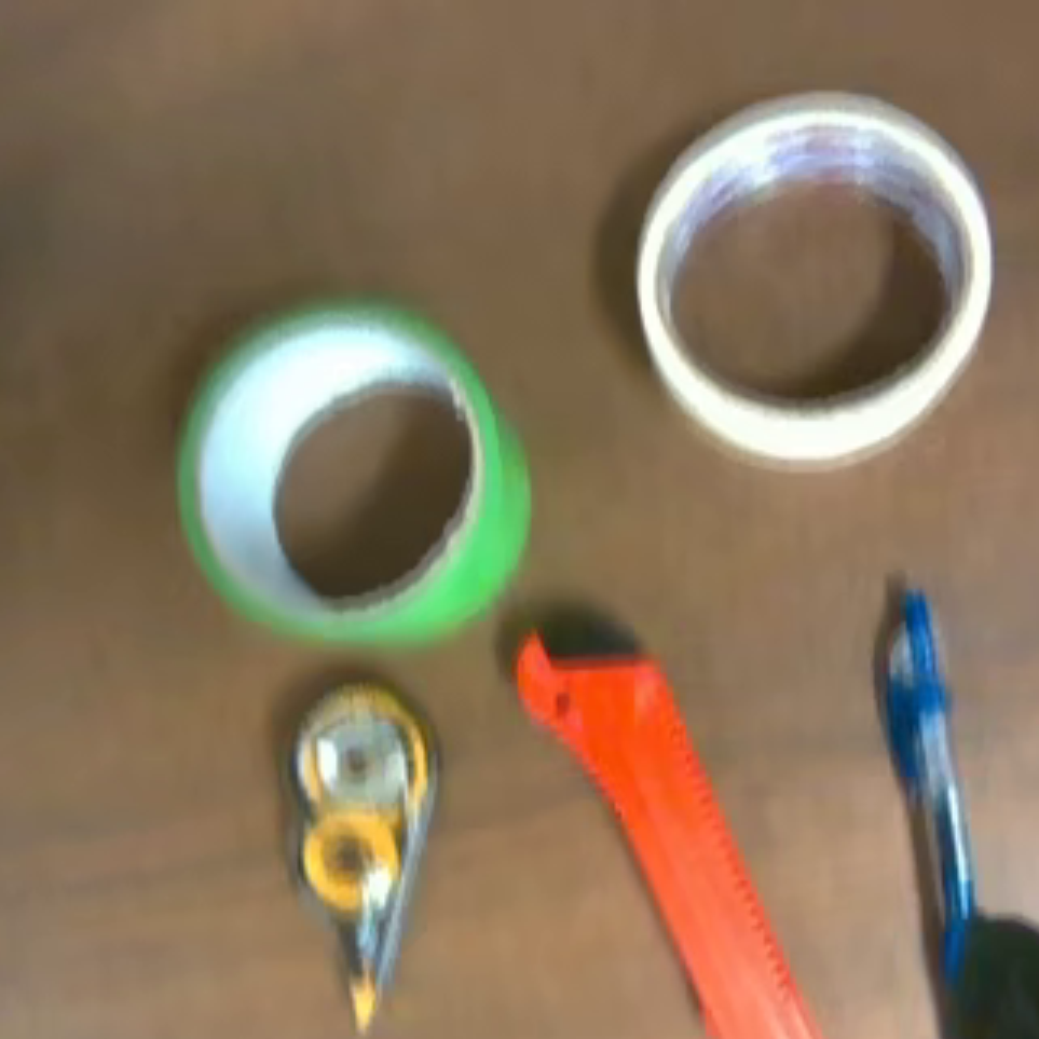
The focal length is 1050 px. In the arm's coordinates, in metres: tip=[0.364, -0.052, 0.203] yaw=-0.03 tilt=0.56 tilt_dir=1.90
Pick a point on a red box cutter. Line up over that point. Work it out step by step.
Red box cutter: pixel (590, 684)
Spot straight below the gripper: (627, 772)
Offset right in the image ≈ -0.010 m
Offset up in the image ≈ 0.024 m
Image right, in the arm's axes = (cos(yaw), sin(yaw)) = (cos(-0.03), sin(-0.03)) = (1.000, -0.030)
Image up, in the arm's axes = (-sin(yaw), cos(yaw)) = (0.030, 1.000)
Move = offset right · image right + offset up · image up = -0.010 · (1.000, -0.030) + 0.024 · (0.030, 1.000) = (-0.009, 0.024) m
Target = tip + move = (0.364, -0.052) + (-0.009, 0.024) = (0.355, -0.028) m
Distance to move = √((-0.009)² + 0.024²) = 0.026 m
Lined up before moving (within 0.02 m)? 0.026 ≥ 0.02, so no
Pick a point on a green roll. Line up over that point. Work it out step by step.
Green roll: pixel (338, 354)
Spot straight below the gripper: (627, 772)
Offset right in the image ≈ -0.080 m
Offset up in the image ≈ 0.118 m
Image right, in the arm's axes = (cos(yaw), sin(yaw)) = (cos(-0.03), sin(-0.03)) = (1.000, -0.030)
Image up, in the arm's axes = (-sin(yaw), cos(yaw)) = (0.030, 1.000)
Move = offset right · image right + offset up · image up = -0.080 · (1.000, -0.030) + 0.118 · (0.030, 1.000) = (-0.076, 0.120) m
Target = tip + move = (0.364, -0.052) + (-0.076, 0.120) = (0.288, 0.068) m
Distance to move = √((-0.076)² + 0.120²) = 0.142 m
Lined up before moving (within 0.02 m)? 0.142 ≥ 0.02, so no
